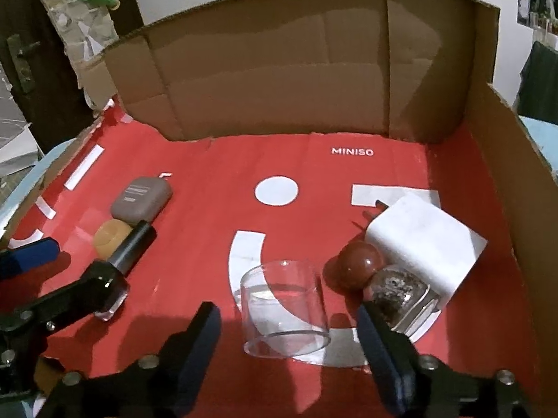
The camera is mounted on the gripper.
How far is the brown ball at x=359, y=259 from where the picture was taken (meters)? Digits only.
0.137

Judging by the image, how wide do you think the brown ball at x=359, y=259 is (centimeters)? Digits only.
2.7

